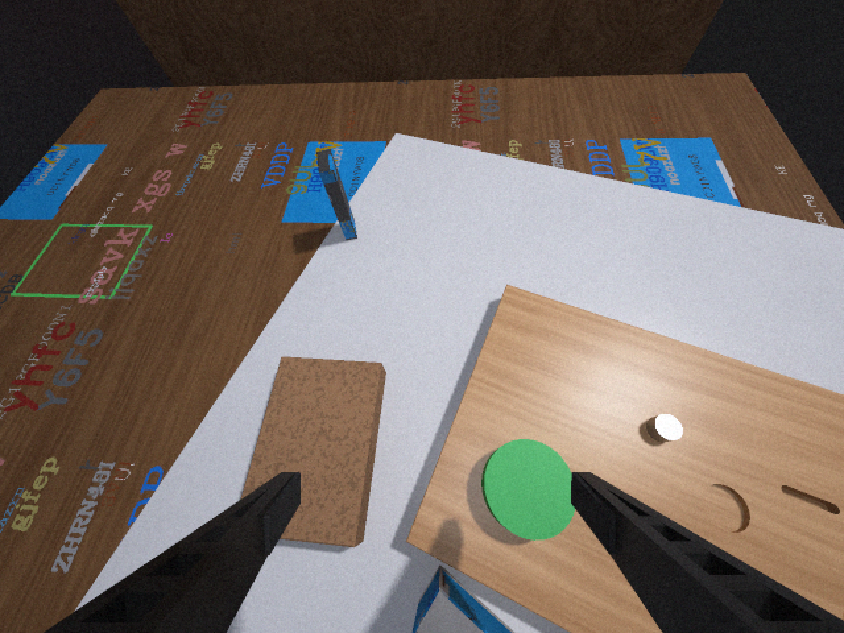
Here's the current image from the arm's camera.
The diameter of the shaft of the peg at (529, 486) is 4.2 cm.
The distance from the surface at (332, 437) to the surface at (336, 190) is 15.6 cm.
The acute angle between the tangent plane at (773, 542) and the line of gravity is 90 degrees.
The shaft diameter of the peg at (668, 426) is 1.3 cm.
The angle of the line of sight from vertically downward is 27 degrees.
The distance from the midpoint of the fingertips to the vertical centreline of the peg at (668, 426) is 11.9 cm.
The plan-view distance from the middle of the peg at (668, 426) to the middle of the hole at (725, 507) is 4.1 cm.
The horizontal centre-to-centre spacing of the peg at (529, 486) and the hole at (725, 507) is 9.4 cm.
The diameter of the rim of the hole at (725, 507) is 2.0 cm.
